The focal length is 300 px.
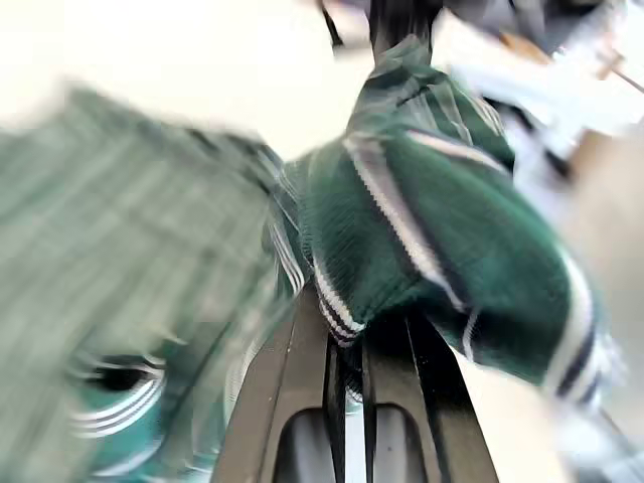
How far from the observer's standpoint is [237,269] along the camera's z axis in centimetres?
22.1

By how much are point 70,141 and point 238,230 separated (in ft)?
0.560

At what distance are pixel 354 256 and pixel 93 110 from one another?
0.354m

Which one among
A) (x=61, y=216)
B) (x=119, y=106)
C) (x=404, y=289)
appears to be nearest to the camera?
(x=404, y=289)

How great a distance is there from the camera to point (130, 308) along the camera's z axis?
0.634 feet

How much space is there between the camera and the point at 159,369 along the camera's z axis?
0.169 meters

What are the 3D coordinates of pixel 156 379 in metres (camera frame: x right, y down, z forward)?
(-0.095, 0.065, 0.164)

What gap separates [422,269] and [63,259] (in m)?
0.243

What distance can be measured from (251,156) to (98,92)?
17.7 cm

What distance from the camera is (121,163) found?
0.262 m

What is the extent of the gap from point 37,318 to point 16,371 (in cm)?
3.2

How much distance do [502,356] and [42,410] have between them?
0.661ft

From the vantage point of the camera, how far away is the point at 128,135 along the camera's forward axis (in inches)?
11.10

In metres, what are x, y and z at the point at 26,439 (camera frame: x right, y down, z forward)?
(-0.142, 0.084, 0.138)

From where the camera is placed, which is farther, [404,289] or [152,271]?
[152,271]

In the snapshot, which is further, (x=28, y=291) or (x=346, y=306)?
(x=28, y=291)

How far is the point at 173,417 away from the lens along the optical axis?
15.3cm

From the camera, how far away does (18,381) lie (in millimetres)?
152

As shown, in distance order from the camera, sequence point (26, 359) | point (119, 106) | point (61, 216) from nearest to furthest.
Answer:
point (26, 359) → point (61, 216) → point (119, 106)

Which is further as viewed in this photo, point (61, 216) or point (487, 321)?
point (61, 216)

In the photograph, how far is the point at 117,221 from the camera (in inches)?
9.04

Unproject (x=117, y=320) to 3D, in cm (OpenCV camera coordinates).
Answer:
(-13.1, 3.7, 18.6)

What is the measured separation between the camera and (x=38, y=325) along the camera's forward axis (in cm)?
17.3
